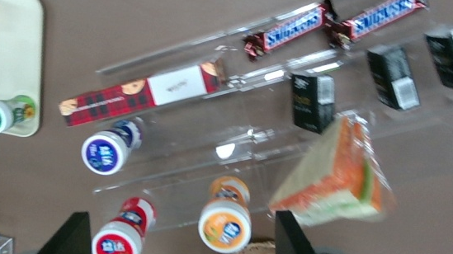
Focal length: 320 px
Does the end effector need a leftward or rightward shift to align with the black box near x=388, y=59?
To bring the tool in line with the black box near x=388, y=59, nudge it right.
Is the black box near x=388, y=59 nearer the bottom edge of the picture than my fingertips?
No.
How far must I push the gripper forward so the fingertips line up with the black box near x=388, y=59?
For the fingertips to be even with the black box near x=388, y=59, the arm must advance 218 millimeters.
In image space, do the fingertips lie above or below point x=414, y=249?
The fingertips appear above point x=414, y=249 in the shot.
